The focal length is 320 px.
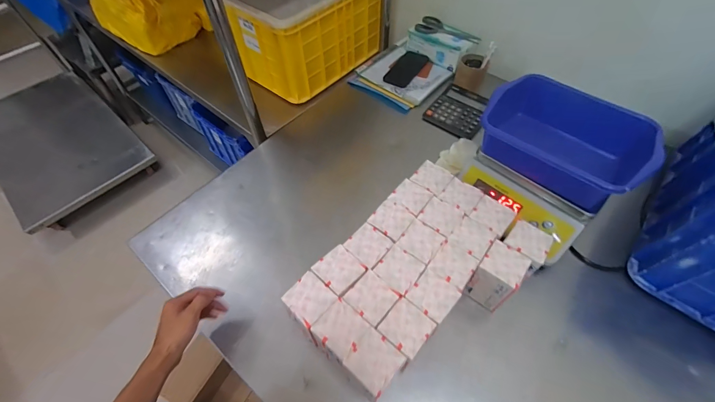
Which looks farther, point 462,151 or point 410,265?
point 462,151

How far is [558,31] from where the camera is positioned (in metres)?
1.044

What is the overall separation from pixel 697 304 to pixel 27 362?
2303mm

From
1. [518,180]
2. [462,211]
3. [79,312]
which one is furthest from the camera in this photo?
[79,312]

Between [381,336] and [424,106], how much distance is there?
2.235 ft

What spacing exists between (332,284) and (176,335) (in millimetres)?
240

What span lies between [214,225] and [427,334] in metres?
0.509

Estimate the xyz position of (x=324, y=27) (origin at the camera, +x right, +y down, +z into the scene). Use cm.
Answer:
(-9.9, -52.3, 97.1)

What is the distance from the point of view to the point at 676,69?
837 mm

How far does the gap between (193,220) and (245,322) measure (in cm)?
27.1

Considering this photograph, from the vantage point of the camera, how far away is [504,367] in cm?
55.9

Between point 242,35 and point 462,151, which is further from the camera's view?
point 242,35

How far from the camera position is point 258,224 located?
72.7 cm

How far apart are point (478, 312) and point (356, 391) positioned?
264 millimetres

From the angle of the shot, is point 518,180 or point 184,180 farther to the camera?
point 184,180

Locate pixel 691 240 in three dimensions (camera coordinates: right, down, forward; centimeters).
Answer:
(55.9, 6.6, 54.0)

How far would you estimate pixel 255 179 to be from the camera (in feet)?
2.632

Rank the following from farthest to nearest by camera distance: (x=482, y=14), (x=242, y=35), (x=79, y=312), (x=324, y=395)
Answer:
(x=79, y=312) > (x=482, y=14) > (x=242, y=35) > (x=324, y=395)

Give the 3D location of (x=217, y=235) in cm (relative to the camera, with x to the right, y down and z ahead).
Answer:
(-30.8, 7.5, 70.7)

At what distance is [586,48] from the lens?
39.70 inches

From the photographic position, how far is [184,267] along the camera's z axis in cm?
66.5

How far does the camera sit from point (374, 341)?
46.9cm

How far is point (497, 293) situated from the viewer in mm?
554
